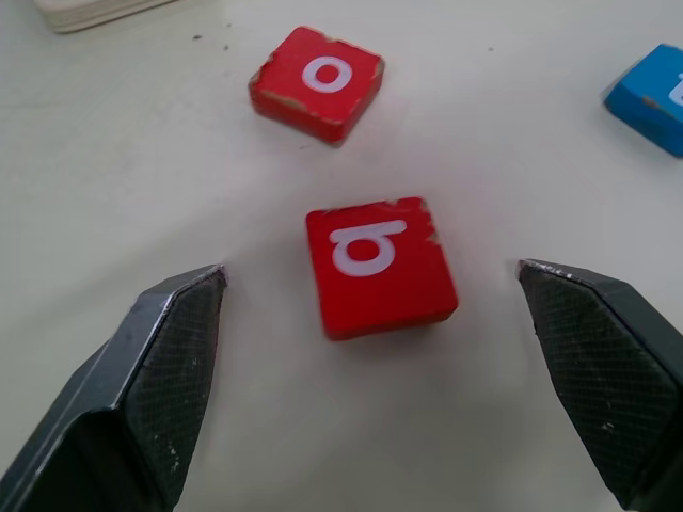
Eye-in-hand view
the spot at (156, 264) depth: 0.106 m
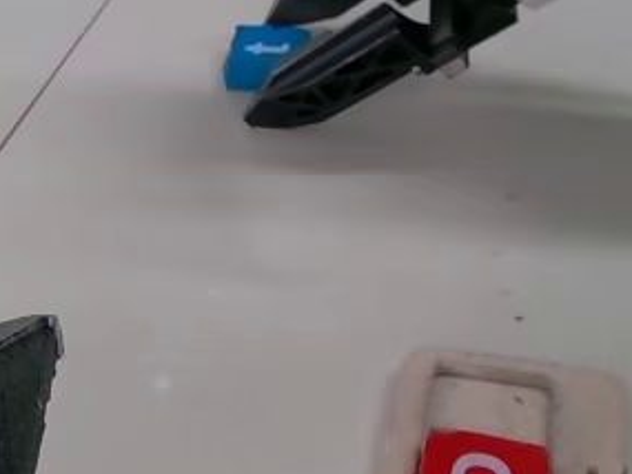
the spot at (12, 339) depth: 0.084 m
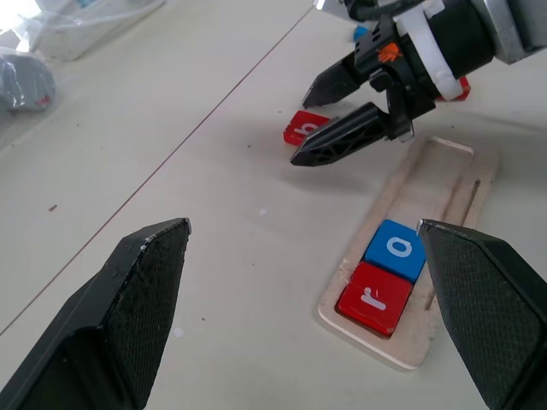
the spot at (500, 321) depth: 0.066 m
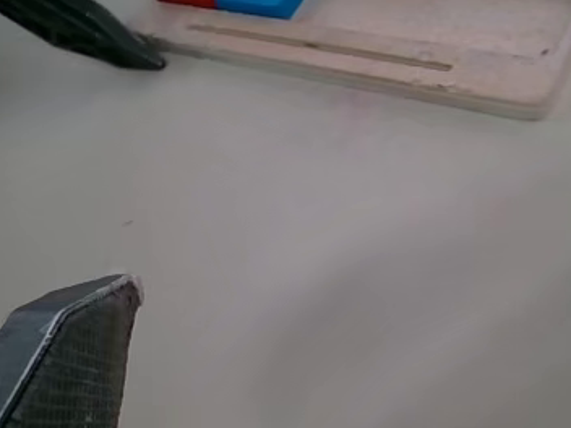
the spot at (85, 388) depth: 0.076 m
